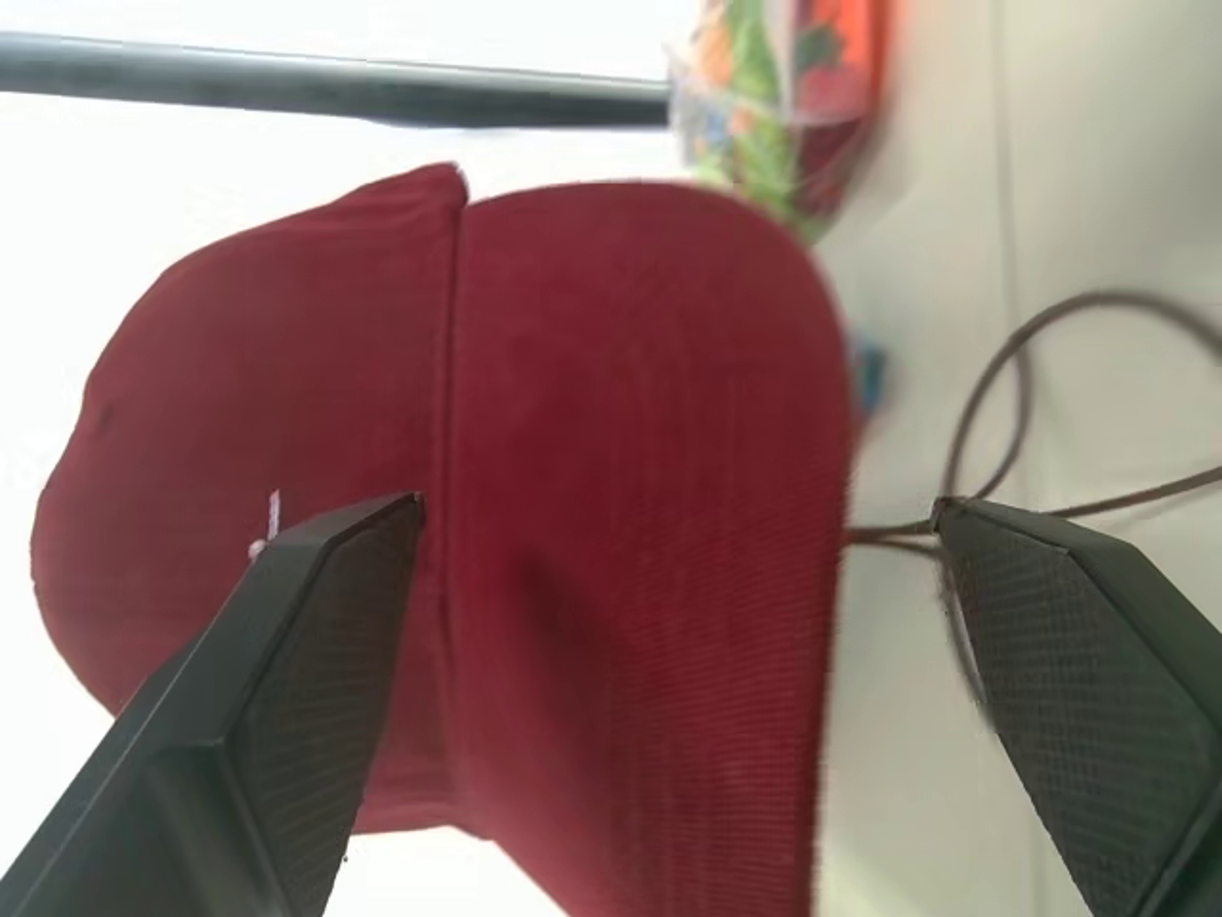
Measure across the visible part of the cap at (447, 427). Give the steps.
True size ~ 12.9 cm
Opposite edges: (412, 829), (468, 199)
Apparent size = sqrt((468 - 412)**2 + (829 - 199)**2) = 632 px
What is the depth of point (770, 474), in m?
0.09
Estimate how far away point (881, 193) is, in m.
0.42
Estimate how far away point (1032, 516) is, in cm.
9.0
